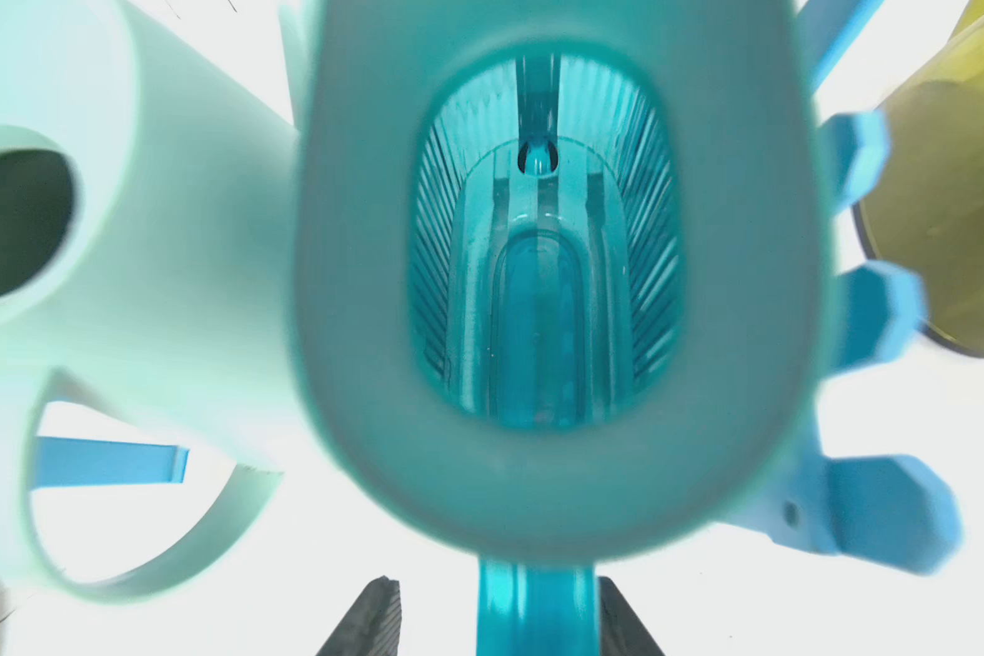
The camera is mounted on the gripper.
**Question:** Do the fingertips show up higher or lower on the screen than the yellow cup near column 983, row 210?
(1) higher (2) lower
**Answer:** 2

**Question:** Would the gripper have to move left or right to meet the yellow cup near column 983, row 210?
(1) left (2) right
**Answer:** 2

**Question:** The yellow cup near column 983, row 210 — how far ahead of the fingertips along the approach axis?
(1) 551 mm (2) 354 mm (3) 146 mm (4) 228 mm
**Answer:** 3

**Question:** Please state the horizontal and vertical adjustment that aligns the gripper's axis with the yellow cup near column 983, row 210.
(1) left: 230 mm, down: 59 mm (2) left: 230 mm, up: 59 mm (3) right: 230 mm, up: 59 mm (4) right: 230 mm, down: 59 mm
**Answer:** 3

